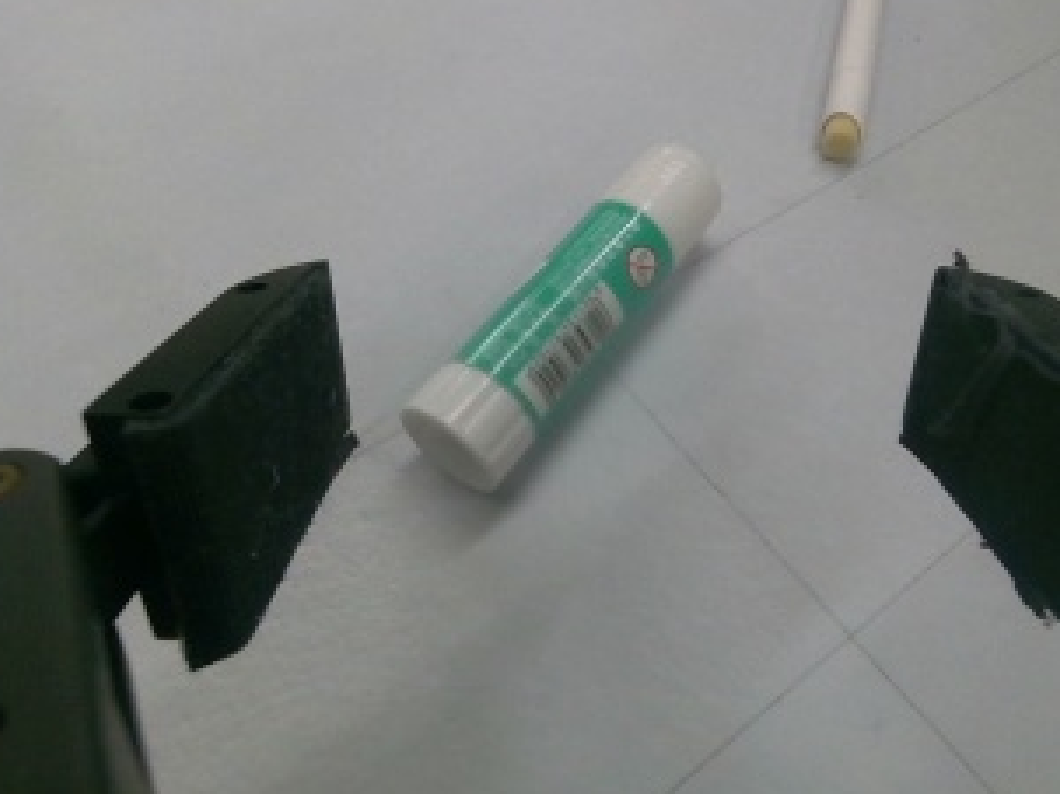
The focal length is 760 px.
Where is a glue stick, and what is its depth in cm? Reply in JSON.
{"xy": [477, 414], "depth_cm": 15.1}
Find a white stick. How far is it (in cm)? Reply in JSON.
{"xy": [841, 131], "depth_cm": 21.7}
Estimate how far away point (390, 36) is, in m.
0.264
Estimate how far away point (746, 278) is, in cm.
19.9
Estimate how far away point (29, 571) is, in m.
0.057
